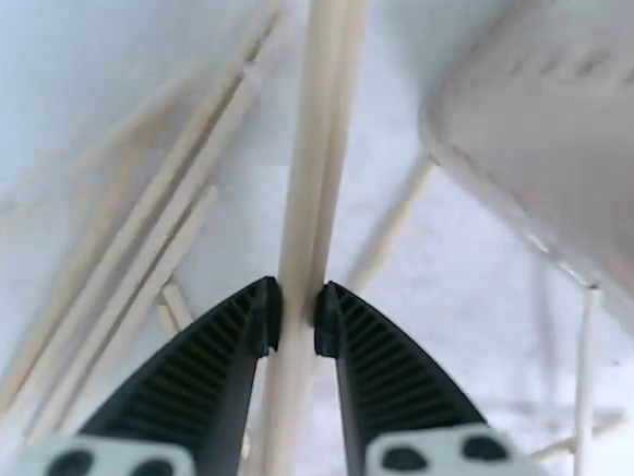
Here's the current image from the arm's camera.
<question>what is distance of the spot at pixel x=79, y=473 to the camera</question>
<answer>2.9 in.</answer>
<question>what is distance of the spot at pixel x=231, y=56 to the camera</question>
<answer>6.1 in.</answer>
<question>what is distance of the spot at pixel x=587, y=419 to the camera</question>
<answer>7.5 in.</answer>
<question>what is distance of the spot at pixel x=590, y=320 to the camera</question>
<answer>7.0 in.</answer>
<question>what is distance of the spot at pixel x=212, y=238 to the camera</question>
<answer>6.9 in.</answer>
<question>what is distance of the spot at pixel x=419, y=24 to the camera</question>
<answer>5.9 in.</answer>
